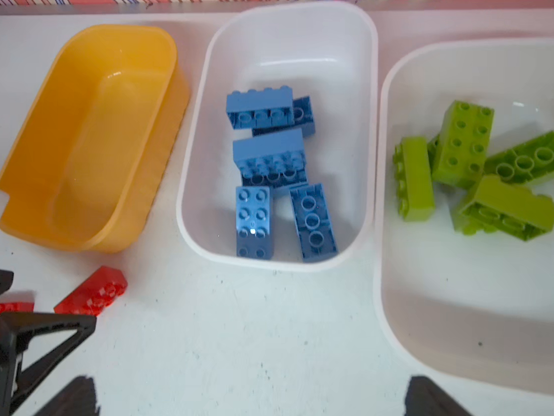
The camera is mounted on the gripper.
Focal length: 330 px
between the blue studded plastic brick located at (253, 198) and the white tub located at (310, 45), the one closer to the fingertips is the blue studded plastic brick.
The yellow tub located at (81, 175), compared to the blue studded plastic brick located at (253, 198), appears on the left side in the image.
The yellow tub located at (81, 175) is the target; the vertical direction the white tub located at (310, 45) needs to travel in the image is down.
